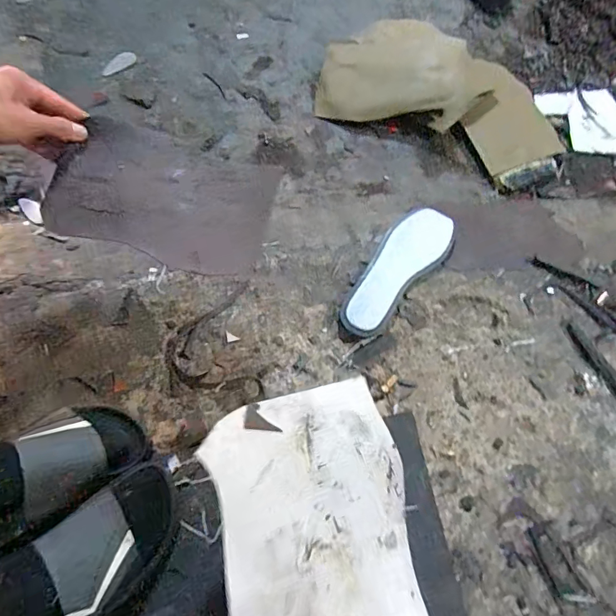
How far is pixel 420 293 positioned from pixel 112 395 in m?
0.44

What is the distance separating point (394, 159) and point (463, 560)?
64.8cm

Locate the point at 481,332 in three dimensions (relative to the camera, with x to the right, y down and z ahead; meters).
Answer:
(0.252, 0.035, 0.622)

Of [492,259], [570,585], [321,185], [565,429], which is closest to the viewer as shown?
[570,585]

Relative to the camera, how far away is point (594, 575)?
1.661 feet

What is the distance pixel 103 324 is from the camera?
584mm

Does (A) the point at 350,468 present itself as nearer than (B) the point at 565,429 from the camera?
Yes

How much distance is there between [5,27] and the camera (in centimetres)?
82.7

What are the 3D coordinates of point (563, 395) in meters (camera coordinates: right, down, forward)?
(0.357, 0.122, 0.598)

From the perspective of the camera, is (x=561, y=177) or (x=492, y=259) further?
(x=561, y=177)

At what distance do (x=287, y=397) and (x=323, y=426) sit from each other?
4.7 centimetres

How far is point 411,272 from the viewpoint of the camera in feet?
2.08

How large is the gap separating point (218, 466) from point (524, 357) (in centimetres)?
45.8

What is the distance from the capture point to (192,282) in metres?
0.62

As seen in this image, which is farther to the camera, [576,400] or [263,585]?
[576,400]

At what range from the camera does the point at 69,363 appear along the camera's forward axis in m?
0.56

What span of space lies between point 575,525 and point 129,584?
0.53 metres

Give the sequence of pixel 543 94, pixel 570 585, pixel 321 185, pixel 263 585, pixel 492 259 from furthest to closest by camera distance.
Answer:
pixel 543 94 > pixel 321 185 > pixel 492 259 > pixel 570 585 > pixel 263 585

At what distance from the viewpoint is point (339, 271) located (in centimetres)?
64.4

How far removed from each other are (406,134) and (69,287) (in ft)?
2.09

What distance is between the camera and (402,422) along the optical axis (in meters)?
0.58

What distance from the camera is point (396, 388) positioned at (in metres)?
0.59

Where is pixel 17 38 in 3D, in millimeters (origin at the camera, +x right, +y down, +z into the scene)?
(-557, -516, 820)
